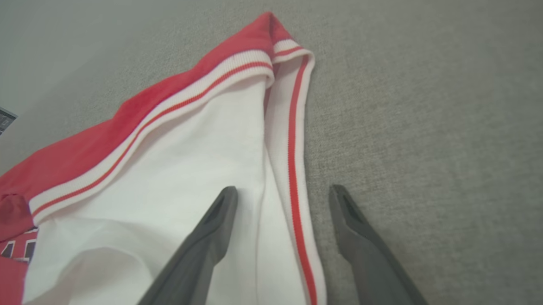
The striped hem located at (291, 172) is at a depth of 0.094 m.
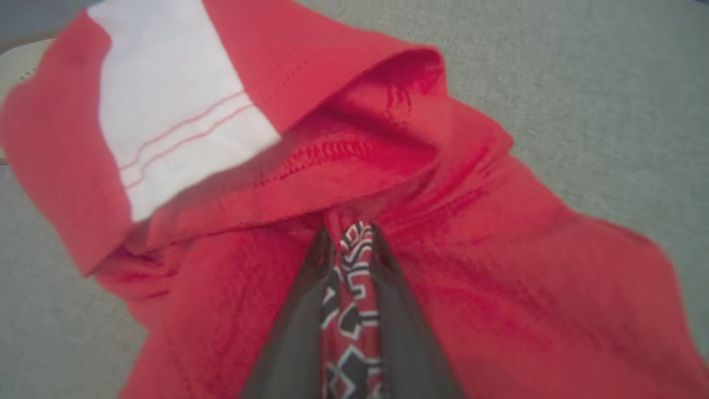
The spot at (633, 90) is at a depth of 0.140 m.
